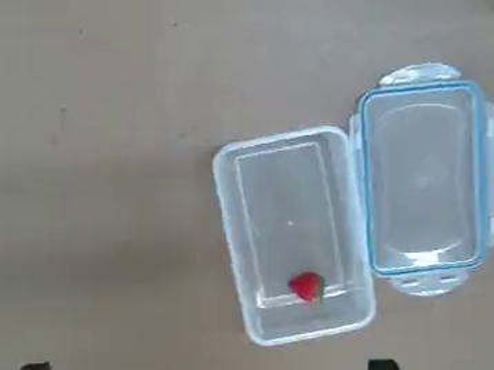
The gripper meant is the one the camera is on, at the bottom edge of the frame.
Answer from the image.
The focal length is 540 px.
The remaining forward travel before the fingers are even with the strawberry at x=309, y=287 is 40.4cm.
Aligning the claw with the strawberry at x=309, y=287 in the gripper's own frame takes 7.6cm to the right and 11.0cm down.
